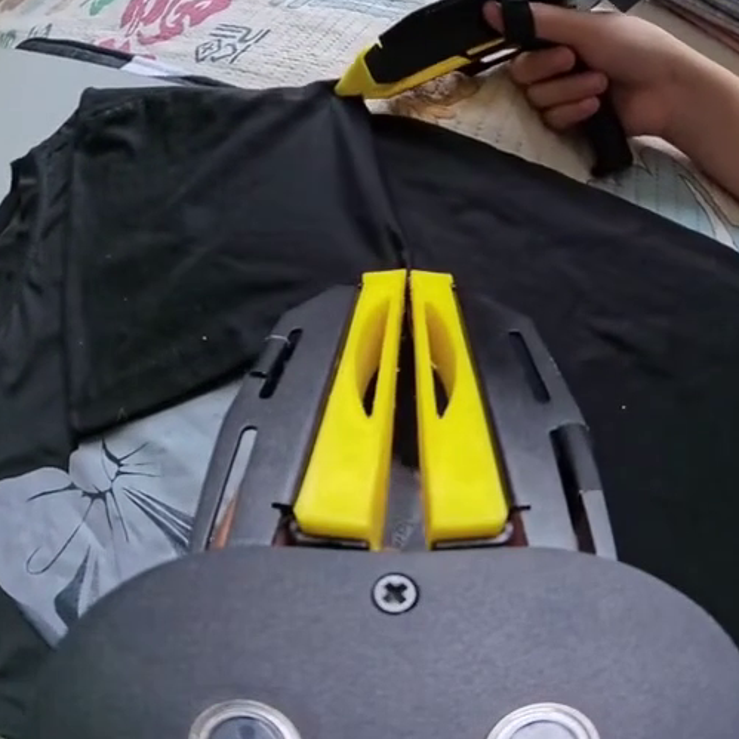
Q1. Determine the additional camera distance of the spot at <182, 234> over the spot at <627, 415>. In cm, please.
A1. about 5 centimetres

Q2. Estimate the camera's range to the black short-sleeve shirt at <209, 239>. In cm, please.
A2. about 22 centimetres

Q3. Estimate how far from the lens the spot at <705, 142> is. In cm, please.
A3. about 18 centimetres

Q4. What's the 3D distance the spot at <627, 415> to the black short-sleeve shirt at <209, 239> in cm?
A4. about 24 centimetres

